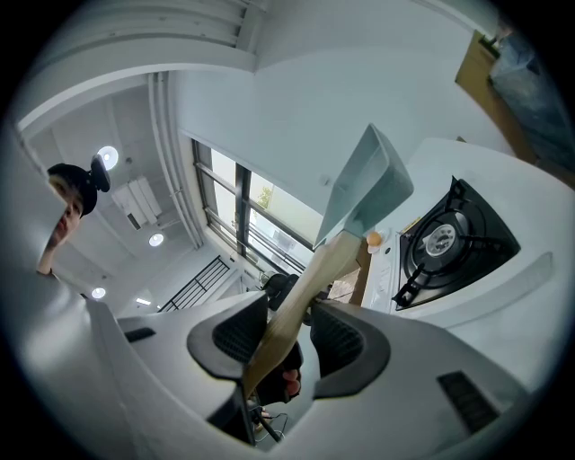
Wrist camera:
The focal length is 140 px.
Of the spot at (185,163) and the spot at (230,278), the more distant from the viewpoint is the spot at (230,278).
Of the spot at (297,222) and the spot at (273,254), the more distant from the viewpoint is the spot at (273,254).
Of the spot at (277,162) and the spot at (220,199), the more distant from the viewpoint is the spot at (220,199).
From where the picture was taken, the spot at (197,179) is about 11.5 feet away.
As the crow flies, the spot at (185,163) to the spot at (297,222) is 11.0 feet.
